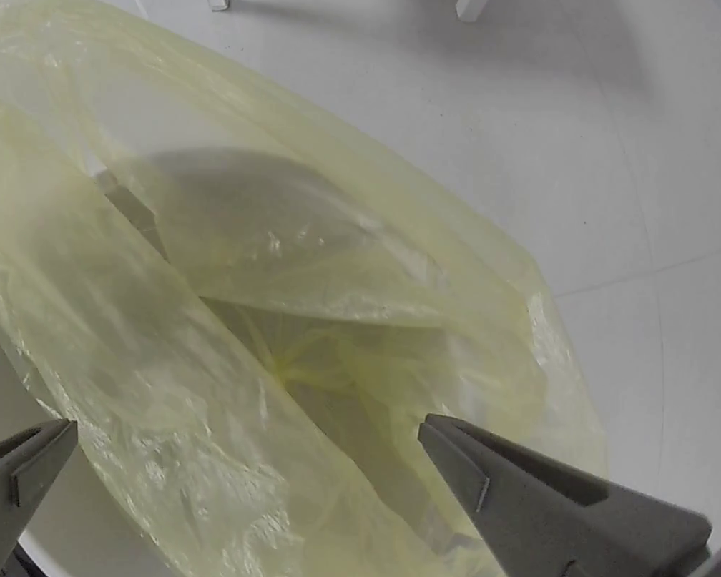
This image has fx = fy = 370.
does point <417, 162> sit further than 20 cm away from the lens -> yes
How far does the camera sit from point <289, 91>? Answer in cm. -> approximately 33.3 cm
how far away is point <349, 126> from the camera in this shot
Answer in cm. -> approximately 34.0 cm
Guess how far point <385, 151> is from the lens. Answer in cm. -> approximately 34.9 cm
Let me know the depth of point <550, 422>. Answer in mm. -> approximately 342 mm
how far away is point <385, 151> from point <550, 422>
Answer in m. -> approximately 0.296 m
